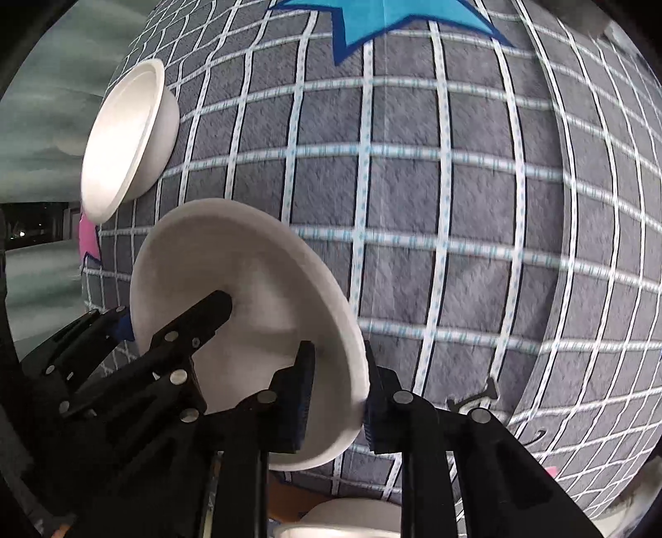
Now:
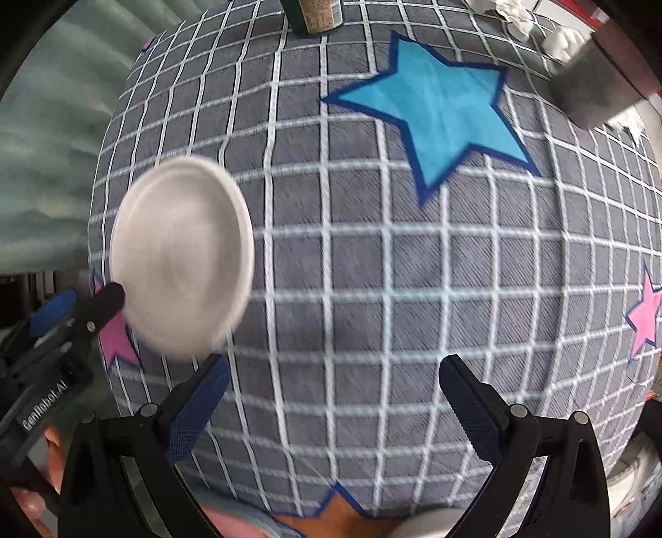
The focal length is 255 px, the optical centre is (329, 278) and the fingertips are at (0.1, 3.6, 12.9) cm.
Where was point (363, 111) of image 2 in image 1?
[301, 8]
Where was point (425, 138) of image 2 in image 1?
[358, 15]
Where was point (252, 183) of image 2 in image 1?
[196, 78]
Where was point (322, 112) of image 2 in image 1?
[266, 16]
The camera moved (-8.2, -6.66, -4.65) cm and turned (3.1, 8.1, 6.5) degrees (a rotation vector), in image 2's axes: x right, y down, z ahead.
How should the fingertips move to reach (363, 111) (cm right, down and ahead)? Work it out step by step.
Match in image 1: (301, 8)
Lens distortion: too large to triangulate
Depth by eye ≈ 15.2 cm
Right of the camera ≈ 2.4 cm
Down from the camera ≈ -11.9 cm
From the fingertips = (right, down, depth) - fingertips = (2.4, -11.9, 15.2) - (0.1, 3.6, 12.9) = (2.3, -15.5, 2.3) cm
If I closed now, would that point be between the fingertips? no
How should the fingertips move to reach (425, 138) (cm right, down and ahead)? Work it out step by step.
Match in image 1: (358, 15)
Lens distortion: too large to triangulate
Depth by eye ≈ 14.7 cm
Right of the camera ≈ 6.6 cm
Down from the camera ≈ -9.7 cm
From the fingertips = (right, down, depth) - fingertips = (6.6, -9.7, 14.7) - (0.1, 3.6, 12.9) = (6.5, -13.3, 1.8) cm
If I closed now, would that point be between the fingertips? no
